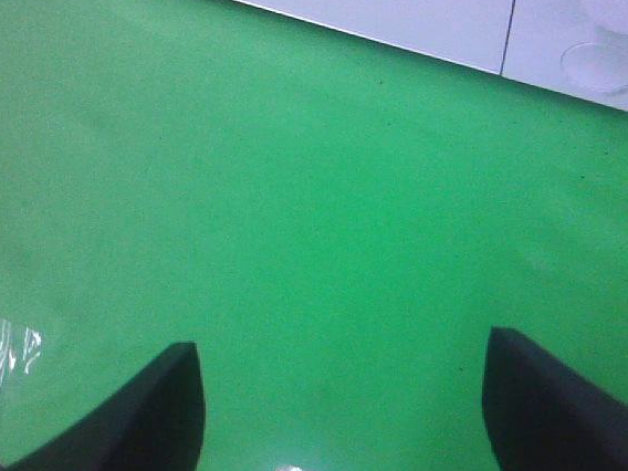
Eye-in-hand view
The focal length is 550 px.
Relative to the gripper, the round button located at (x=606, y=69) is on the right.
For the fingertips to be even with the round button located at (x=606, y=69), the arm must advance 16 centimeters.
